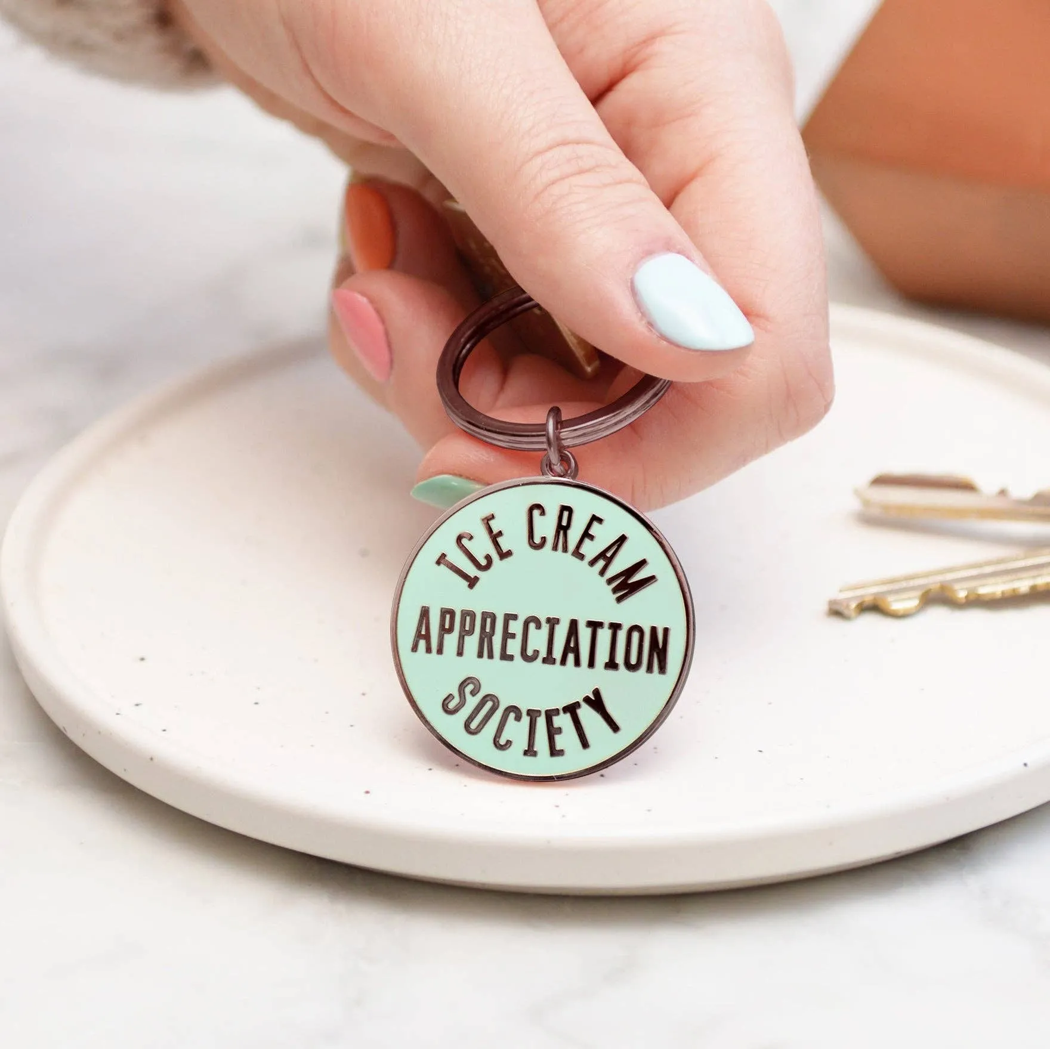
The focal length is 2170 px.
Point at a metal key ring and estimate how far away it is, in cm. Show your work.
Pixel: (528, 430)
Endpoints: (442, 355), (627, 424)
Apparent span = sqrt((627 - 442)**2 + (424 - 355)**2) = 197 px
Actual span ~ 2.4 cm
Depth = focal length * actual span / apparent span = 2170 * 2.4 / 197 = 26.4 cm
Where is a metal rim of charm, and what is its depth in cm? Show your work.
Pixel: (673, 692)
Endpoints: (393, 610), (692, 648)
Apparent span = sqrt((692 - 393)**2 + (648 - 610)**2) = 301 px
Actual span ~ 3.4 cm
Depth = focal length * actual span / apparent span = 2170 * 3.4 / 301 = 24.5 cm
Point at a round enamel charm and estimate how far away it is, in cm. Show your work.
Pixel: (542, 629)
Endpoints: (450, 746), (636, 511)
Apparent span = sqrt((636 - 450)**2 + (746 - 511)**2) = 300 px
Actual span ~ 3.4 cm
Depth = focal length * actual span / apparent span = 2170 * 3.4 / 300 = 24.6 cm
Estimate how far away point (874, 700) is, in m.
0.261
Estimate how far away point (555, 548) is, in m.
0.247
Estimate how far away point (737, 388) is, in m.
0.263
